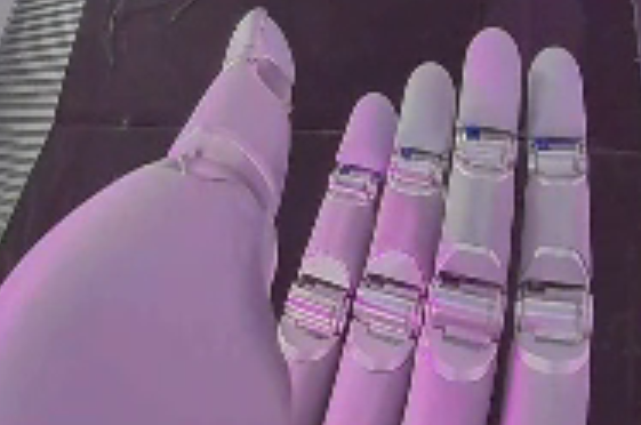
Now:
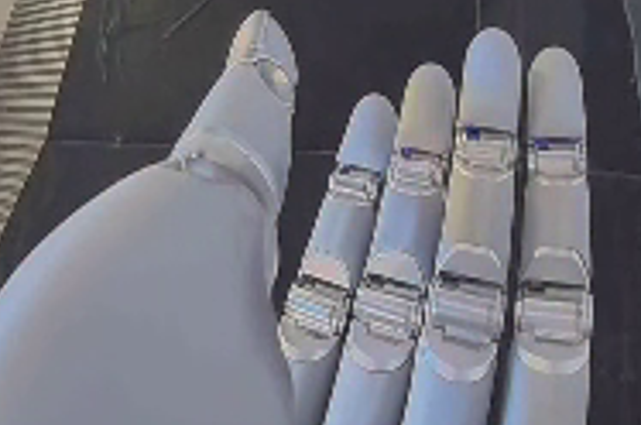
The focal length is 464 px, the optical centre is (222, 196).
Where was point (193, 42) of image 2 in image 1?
[199, 25]
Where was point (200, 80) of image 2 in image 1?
[202, 71]
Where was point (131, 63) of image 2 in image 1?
[138, 46]
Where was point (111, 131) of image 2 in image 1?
[118, 115]
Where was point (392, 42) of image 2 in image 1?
[397, 23]
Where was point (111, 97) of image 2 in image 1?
[118, 81]
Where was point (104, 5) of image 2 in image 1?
out of view
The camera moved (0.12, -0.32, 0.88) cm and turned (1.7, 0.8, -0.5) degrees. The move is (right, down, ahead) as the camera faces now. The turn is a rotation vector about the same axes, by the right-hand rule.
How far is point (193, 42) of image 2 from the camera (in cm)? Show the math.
Match in image 1: (199, 25)
Lens distortion: too large to triangulate
Depth ≈ 100.1 cm
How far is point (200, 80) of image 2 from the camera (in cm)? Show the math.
Match in image 1: (202, 71)
Lens distortion: too large to triangulate
Depth ≈ 95.8 cm
